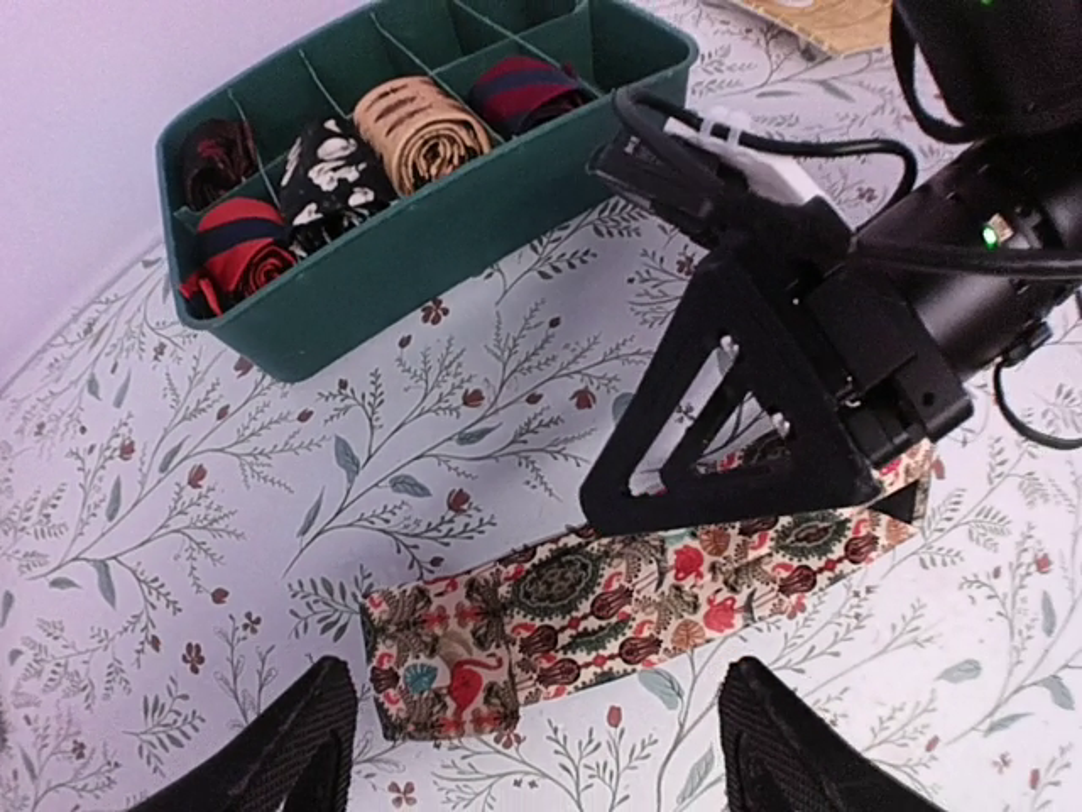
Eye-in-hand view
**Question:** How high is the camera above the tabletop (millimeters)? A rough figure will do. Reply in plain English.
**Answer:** The camera is at 255 millimetres.

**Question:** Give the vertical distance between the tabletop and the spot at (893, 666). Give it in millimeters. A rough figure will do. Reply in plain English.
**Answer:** Its height is 0 millimetres.

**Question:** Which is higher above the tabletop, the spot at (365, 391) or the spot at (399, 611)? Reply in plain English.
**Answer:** The spot at (399, 611) is higher.

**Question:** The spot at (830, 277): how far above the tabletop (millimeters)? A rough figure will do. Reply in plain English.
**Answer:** Its height is 150 millimetres.

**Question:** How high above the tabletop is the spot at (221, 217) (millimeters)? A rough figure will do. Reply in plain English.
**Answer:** It's 79 millimetres up.

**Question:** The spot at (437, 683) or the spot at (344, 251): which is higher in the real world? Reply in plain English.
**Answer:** It's the spot at (344, 251).

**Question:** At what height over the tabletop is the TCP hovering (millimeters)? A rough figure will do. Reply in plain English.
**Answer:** I'd estimate 150 millimetres.

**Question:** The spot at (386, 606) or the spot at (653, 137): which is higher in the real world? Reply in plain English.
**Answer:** The spot at (653, 137) is higher.

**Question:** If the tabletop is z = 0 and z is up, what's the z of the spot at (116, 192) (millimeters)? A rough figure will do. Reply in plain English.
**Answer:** It's 53 millimetres up.

